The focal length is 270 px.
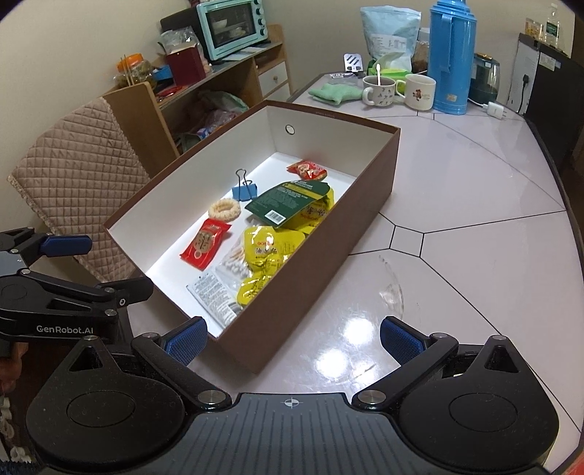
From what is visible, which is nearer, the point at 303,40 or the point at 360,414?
the point at 360,414

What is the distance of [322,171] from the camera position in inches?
17.51

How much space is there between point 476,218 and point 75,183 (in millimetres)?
1044

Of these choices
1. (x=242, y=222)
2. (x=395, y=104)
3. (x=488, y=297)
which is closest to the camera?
(x=488, y=297)

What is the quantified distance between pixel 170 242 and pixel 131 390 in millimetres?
384

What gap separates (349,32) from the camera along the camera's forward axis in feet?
3.239

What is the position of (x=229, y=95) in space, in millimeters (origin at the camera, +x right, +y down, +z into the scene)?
(-279, -720, 1068)

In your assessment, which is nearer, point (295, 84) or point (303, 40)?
point (303, 40)

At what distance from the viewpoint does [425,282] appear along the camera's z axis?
0.317 metres

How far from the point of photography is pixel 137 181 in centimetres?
87.5

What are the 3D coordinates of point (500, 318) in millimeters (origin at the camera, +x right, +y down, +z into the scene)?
(271, 83, 268)

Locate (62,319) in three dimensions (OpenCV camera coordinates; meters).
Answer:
(-0.119, 0.034, 0.102)

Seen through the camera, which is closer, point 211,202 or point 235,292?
point 235,292

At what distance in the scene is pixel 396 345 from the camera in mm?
107

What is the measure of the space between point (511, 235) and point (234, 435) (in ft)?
1.560

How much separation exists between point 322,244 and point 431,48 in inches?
25.50

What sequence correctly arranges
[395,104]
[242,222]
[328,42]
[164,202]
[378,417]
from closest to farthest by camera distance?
[378,417] → [164,202] → [242,222] → [395,104] → [328,42]

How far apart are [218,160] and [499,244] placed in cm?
46.2

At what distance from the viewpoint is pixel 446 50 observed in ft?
1.438

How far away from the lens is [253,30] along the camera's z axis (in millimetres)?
1014

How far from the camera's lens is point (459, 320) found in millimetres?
280

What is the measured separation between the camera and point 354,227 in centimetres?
32.0

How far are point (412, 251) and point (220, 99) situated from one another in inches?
44.76
